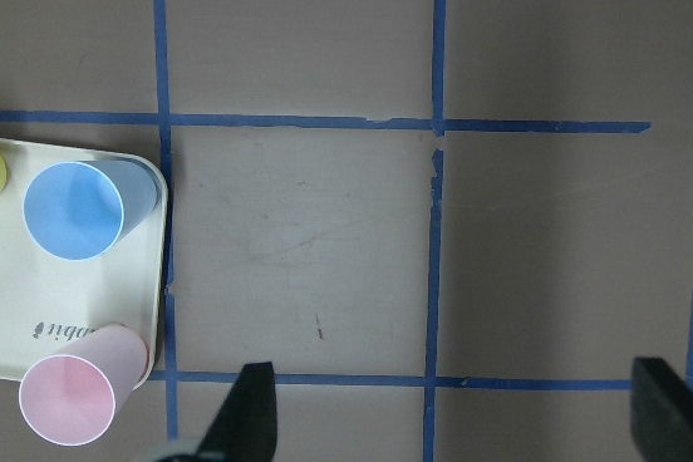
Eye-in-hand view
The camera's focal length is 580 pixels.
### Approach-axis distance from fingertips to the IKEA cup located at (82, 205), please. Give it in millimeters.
328

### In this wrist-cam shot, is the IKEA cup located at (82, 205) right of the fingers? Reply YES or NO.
NO

